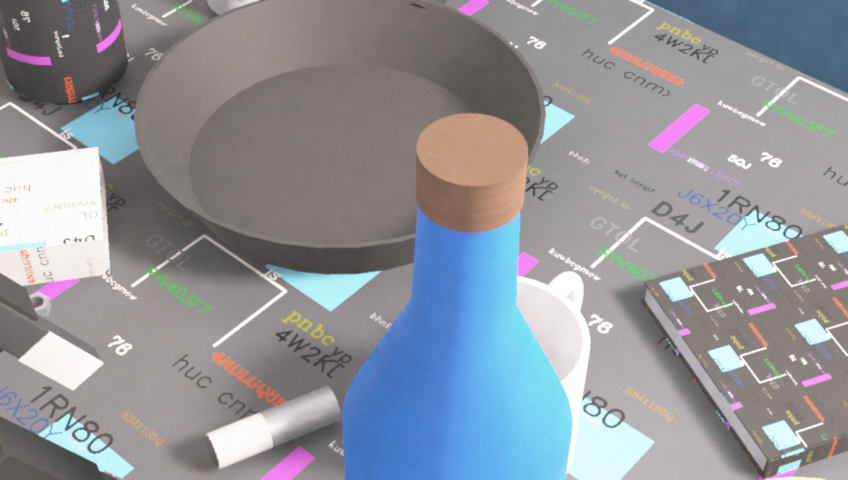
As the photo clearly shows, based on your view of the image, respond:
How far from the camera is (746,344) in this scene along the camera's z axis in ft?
2.25

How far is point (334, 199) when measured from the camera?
30.56 inches

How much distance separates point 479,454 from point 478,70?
1.536ft

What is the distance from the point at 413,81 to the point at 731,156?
20.7 centimetres

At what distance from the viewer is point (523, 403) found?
0.40 m

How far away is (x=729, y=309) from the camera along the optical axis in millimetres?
704

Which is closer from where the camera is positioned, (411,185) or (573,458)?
(573,458)

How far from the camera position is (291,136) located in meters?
0.82

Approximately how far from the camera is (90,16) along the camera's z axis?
2.630 feet

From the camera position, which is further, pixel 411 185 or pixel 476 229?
pixel 411 185

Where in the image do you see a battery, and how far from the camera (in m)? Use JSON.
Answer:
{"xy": [273, 427], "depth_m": 0.641}

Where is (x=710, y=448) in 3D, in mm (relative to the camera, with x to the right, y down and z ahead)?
(142, 104, 657)

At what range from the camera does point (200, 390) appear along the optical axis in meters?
0.68

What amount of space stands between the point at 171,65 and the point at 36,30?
0.08 m

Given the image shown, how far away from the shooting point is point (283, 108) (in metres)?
0.84

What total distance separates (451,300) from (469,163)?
4.5 centimetres

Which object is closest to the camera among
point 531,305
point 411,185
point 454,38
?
point 531,305

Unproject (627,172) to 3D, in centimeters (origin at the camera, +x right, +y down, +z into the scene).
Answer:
(12.4, -4.1, 80.4)
